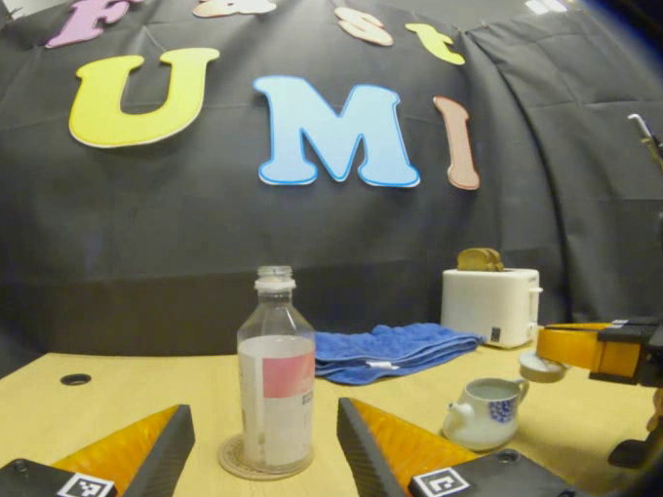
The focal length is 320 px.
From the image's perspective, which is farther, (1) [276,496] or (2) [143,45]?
(2) [143,45]

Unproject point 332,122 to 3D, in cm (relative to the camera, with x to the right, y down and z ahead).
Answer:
(1.8, -32.7, 66.5)

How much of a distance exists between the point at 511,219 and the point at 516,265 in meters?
0.17

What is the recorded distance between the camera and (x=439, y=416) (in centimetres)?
32.5

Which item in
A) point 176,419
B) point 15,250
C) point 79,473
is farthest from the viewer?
point 15,250

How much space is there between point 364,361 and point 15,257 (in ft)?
2.37

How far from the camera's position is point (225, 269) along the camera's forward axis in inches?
21.93

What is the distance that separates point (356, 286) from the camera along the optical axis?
0.66 metres

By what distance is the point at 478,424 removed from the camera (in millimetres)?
230

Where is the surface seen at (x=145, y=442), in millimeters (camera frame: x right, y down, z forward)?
(-66, 85, 81)

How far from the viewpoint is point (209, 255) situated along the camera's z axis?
546 mm

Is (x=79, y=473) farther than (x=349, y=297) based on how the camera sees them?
No

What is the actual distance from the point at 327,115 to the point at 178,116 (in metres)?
0.33

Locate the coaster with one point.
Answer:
(265,474)

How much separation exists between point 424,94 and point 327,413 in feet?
3.07

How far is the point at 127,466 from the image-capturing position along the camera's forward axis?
62 mm

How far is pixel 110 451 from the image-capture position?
66mm

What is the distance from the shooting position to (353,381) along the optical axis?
1.470 ft

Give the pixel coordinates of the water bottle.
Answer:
(275, 368)
